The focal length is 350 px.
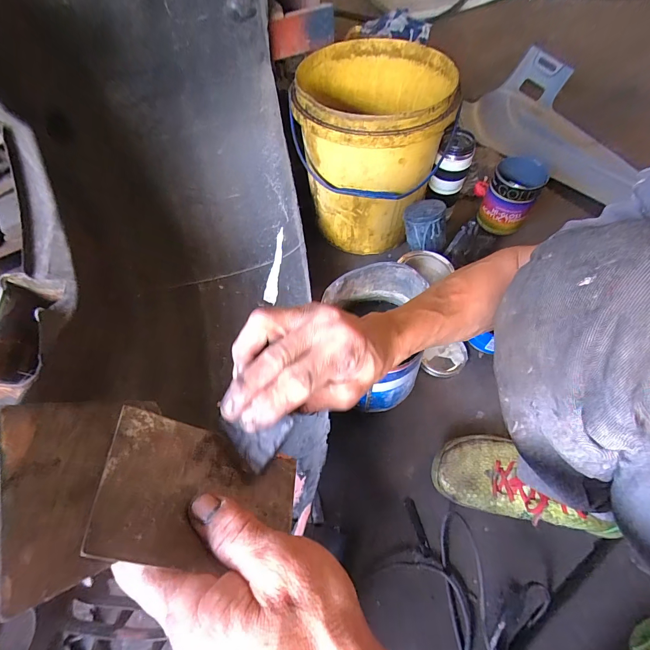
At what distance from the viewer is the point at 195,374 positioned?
2.129 ft

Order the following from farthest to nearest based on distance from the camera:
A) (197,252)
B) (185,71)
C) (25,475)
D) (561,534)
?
(197,252)
(185,71)
(561,534)
(25,475)

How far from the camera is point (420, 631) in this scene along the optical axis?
0.453 m

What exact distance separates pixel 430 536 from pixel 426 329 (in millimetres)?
363

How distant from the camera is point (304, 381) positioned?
0.703ft

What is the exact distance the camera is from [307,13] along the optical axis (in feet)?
1.797

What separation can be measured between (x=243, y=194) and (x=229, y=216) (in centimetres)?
5.3

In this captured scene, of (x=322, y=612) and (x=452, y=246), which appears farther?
(x=452, y=246)

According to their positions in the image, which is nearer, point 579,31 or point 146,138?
point 146,138

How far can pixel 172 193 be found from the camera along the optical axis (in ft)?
2.162

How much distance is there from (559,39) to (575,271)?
1327mm

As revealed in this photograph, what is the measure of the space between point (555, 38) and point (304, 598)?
151.9cm

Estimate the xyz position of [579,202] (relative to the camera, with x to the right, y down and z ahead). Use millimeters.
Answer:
(607, -293, 832)

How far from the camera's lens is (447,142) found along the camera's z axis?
616 millimetres

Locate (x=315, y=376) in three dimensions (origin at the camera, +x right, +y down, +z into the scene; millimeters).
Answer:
(-6, 32, 216)

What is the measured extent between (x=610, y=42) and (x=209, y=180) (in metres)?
1.339

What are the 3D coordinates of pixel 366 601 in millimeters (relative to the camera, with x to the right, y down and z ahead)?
(56, 378, 476)

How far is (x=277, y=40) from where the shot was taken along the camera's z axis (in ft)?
1.962

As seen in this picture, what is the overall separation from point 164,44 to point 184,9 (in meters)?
0.056

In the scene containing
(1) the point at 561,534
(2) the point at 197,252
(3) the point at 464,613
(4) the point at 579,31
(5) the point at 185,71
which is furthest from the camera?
(4) the point at 579,31

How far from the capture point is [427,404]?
0.611 meters

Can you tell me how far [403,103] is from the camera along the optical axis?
704 millimetres

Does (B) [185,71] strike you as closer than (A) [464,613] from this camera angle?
No
